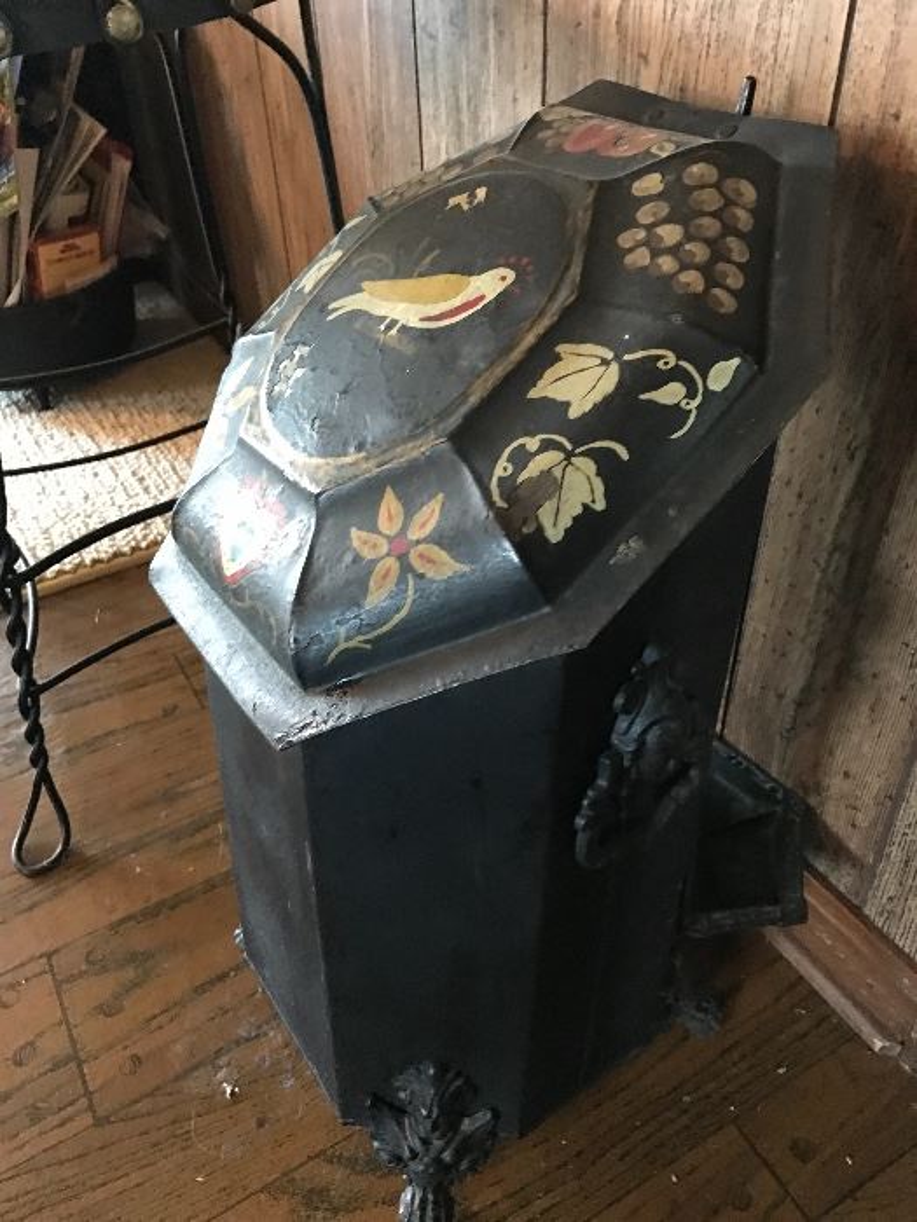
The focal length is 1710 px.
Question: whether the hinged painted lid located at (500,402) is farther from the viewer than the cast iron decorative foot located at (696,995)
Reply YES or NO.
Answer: NO.

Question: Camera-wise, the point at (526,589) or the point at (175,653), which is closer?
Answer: The point at (526,589).

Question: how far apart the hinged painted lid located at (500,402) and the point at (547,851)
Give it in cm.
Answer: 22.9 cm.

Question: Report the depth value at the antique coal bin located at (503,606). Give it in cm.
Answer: 76.8 cm.

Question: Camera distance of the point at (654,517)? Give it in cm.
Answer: 76.6 cm.

